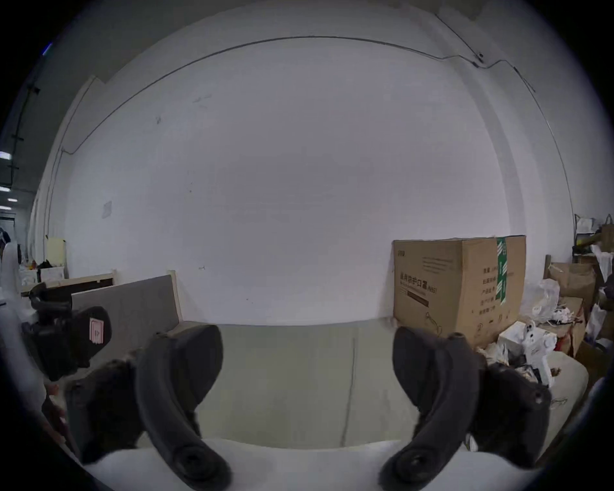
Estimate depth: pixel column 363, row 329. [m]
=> 0.937
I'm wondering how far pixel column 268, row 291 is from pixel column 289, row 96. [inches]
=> 55.1
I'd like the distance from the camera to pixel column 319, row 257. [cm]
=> 108.2
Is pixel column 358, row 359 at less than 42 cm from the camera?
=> No
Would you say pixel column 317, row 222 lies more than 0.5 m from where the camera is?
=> Yes
